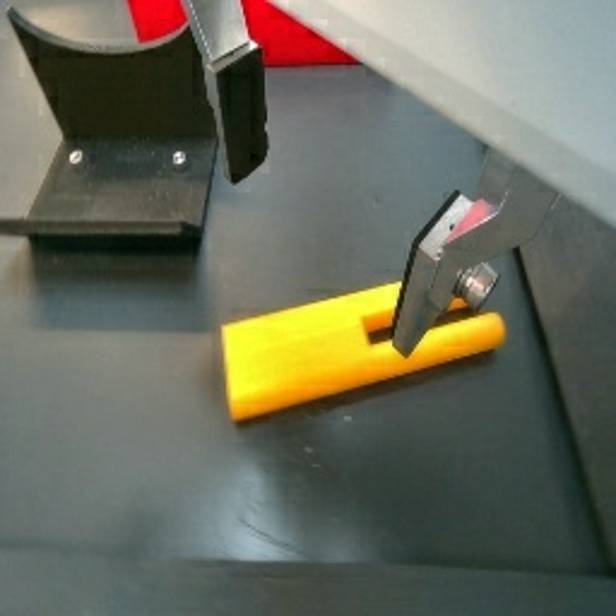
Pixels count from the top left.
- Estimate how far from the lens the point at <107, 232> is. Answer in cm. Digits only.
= 20.7
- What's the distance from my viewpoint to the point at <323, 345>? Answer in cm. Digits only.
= 19.8
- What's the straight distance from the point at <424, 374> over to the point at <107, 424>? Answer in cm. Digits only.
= 17.1
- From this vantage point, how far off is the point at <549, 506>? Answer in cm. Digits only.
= 17.7
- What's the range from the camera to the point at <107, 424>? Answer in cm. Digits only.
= 19.6
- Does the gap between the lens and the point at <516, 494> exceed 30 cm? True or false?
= false
